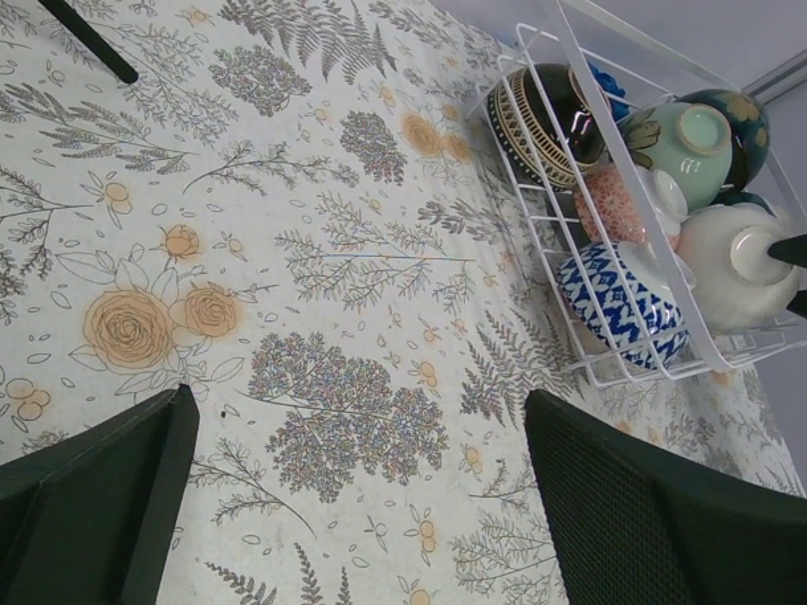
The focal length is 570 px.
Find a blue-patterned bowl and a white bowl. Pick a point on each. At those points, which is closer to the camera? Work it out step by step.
Blue-patterned bowl: at (664, 321), depth ≈ 40.8 cm
White bowl: at (746, 290), depth ≈ 48.4 cm
Compare the depths: 40.8 < 48.4
Closer to the camera: blue-patterned bowl
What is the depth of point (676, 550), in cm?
7.6
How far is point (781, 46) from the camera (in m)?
0.701
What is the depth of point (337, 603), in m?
0.267
